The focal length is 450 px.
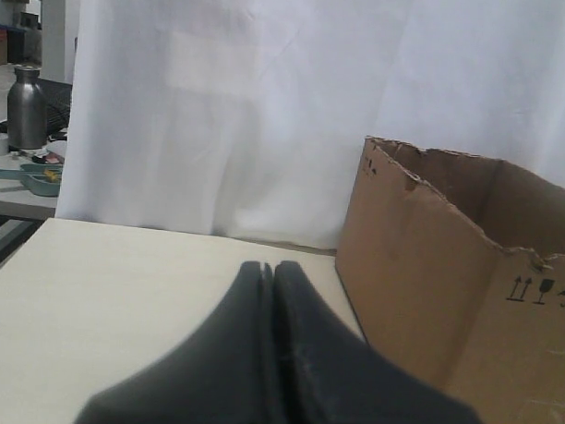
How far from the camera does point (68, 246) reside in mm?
583

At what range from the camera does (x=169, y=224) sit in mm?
661

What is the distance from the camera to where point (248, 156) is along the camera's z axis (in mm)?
630

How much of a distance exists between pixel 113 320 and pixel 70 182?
0.259m

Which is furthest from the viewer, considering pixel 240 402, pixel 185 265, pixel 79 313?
pixel 185 265

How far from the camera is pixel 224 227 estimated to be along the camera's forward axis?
0.674m

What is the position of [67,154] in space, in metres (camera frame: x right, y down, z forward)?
(-0.292, -0.078, 0.617)

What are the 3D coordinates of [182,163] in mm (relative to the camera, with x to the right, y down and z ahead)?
(-139, -68, 627)

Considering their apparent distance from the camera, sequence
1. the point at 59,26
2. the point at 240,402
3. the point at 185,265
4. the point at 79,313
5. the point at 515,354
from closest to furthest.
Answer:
the point at 240,402, the point at 515,354, the point at 79,313, the point at 185,265, the point at 59,26

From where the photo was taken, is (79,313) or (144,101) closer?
(79,313)

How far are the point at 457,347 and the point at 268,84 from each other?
39.6 centimetres

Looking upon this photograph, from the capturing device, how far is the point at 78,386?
1.252 feet

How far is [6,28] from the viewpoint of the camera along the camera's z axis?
2.311m

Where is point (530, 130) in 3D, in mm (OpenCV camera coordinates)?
(352, -116, 653)

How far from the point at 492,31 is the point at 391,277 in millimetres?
378

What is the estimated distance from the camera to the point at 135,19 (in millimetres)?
557

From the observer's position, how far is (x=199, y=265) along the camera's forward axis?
585mm

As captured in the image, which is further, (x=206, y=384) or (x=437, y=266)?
(x=437, y=266)

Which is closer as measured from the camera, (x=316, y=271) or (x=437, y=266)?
(x=437, y=266)

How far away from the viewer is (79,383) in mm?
384

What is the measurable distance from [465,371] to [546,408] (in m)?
0.084

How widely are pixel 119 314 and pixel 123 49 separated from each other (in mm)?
328

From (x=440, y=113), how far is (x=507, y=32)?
0.129 meters
